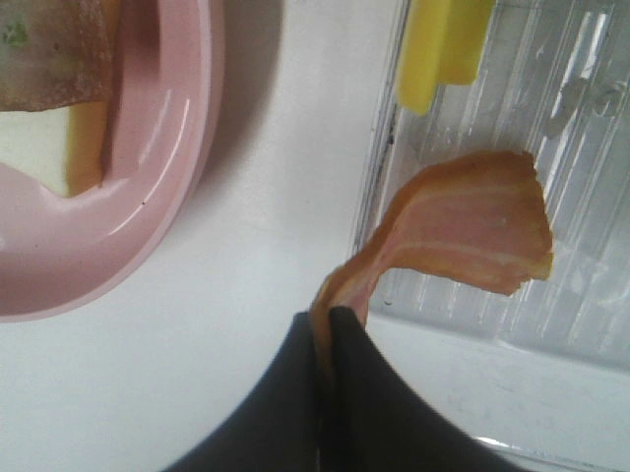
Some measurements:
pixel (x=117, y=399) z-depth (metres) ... 0.228
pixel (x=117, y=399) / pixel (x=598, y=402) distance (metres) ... 0.203
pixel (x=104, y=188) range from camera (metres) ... 0.183
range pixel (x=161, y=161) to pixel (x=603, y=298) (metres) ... 0.162
